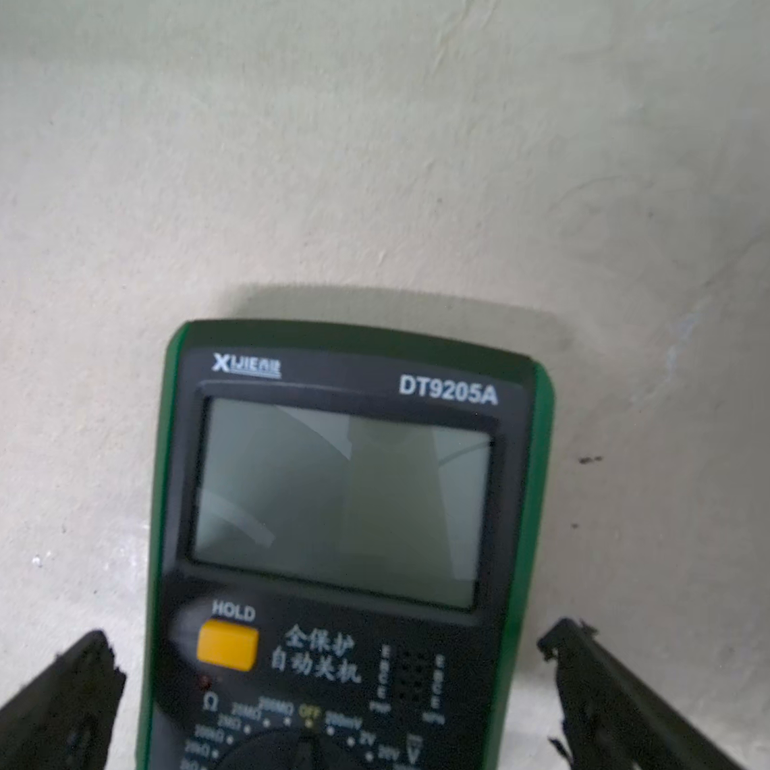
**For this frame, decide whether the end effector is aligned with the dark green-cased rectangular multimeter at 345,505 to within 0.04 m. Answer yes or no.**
Yes

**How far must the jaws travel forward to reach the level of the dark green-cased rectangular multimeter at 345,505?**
0.016 m

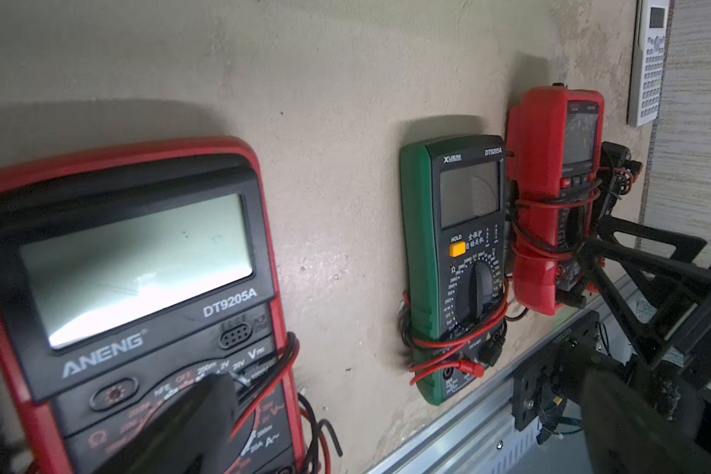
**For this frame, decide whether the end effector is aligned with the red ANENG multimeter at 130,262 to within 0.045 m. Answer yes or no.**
No

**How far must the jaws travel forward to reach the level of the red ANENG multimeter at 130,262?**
0.035 m

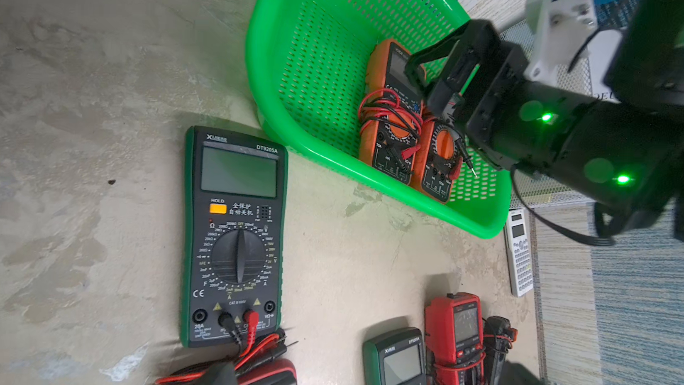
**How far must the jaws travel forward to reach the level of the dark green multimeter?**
0.141 m

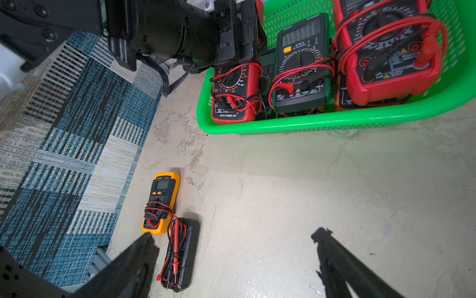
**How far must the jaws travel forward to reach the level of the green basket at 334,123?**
0.124 m

